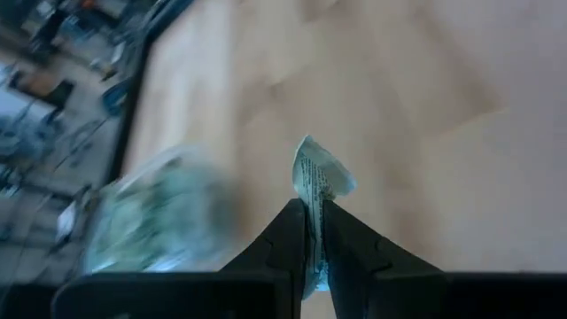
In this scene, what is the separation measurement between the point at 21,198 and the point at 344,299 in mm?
3987

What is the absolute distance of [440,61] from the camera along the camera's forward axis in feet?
0.535

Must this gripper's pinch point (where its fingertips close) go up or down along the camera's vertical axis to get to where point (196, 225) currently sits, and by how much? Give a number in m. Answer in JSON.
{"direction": "down", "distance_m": 0.021}

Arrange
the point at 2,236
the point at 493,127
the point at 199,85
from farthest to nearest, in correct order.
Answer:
the point at 2,236
the point at 199,85
the point at 493,127

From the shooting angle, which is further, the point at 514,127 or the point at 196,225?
the point at 196,225

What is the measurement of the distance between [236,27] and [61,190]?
3.904 m

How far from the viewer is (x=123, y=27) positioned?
3.746 m

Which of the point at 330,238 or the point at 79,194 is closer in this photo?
the point at 330,238

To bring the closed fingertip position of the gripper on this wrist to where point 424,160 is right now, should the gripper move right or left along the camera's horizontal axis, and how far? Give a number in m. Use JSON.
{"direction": "right", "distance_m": 0.062}

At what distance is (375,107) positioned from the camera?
18.0 centimetres

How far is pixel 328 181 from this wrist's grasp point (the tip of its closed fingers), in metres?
0.020

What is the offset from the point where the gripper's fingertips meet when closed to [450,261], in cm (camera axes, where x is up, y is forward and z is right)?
(-2.4, 1.5, 6.2)

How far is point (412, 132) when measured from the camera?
15.8 cm

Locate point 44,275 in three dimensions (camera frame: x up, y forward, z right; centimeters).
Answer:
(-104.0, 261.7, -222.5)

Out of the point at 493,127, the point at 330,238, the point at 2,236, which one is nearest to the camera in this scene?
the point at 330,238

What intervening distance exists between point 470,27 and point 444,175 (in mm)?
89

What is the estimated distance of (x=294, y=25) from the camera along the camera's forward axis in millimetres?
271

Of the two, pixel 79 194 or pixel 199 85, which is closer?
pixel 199 85

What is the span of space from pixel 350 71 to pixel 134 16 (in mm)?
4500

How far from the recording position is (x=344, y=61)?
0.212 meters

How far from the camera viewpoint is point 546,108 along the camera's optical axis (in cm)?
12.4

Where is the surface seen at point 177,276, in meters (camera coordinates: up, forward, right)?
(-0.014, 0.035, -0.013)

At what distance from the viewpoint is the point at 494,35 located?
0.490ft

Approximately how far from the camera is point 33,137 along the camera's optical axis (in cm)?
342.5

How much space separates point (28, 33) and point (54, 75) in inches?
19.96

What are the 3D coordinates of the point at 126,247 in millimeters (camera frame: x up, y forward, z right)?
(-65, 216, -121)

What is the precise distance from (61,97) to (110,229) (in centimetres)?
454.7
